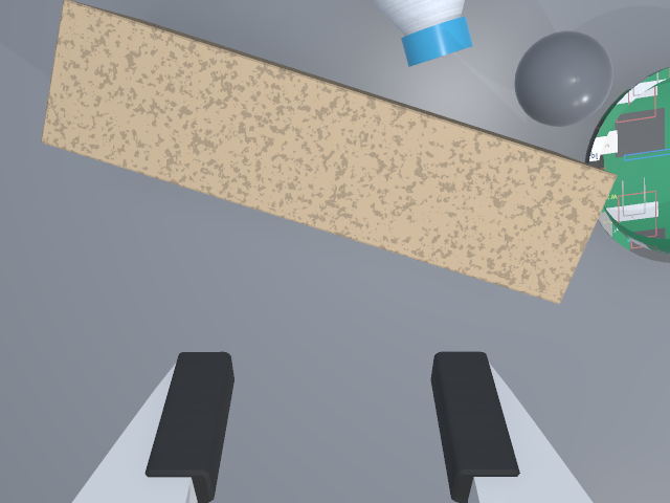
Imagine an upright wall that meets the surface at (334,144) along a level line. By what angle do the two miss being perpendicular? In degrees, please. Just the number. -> 0
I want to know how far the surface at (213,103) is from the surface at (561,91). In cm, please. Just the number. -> 15.0
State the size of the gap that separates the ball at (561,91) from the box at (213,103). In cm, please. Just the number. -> 1.1
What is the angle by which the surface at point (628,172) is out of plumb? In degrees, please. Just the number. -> 90
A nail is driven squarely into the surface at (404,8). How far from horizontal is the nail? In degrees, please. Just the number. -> 43
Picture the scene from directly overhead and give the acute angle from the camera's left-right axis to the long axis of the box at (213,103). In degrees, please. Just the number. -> 17
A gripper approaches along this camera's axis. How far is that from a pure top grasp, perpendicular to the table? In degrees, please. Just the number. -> 16
